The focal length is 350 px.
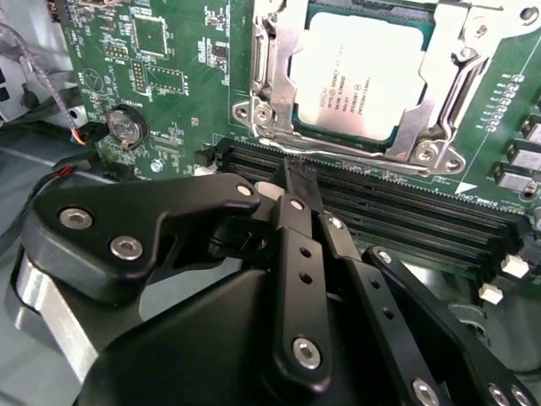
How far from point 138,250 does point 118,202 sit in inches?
0.64

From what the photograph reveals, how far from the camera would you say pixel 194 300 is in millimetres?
74

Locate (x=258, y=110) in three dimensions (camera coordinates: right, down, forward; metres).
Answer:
(-0.005, -0.040, 0.152)

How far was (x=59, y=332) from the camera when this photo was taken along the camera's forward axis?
7.0 centimetres

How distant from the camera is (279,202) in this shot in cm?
12.0

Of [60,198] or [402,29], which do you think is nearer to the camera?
[60,198]

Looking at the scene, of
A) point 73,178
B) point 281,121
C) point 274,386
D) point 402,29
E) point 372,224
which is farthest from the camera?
point 73,178

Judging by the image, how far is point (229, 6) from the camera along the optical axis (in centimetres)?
13.6

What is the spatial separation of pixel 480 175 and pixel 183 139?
0.141 meters

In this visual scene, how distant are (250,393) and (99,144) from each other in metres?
0.193

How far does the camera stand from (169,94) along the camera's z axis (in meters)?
0.171

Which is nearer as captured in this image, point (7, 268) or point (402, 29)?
point (402, 29)

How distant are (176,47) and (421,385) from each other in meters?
0.153

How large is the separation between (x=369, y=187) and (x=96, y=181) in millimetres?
164

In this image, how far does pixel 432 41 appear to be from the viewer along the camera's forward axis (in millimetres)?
115

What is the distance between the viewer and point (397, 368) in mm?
69

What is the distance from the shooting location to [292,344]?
0.213ft

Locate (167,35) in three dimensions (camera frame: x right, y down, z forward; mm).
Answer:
(-45, -73, 152)

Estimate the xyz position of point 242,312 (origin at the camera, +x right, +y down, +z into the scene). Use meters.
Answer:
(-0.006, 0.024, 0.076)

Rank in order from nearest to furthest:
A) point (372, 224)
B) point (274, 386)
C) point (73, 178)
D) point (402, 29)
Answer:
1. point (274, 386)
2. point (402, 29)
3. point (372, 224)
4. point (73, 178)

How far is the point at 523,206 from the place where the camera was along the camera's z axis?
146 mm

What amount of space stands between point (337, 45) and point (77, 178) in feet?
0.581

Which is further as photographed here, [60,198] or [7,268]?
[7,268]
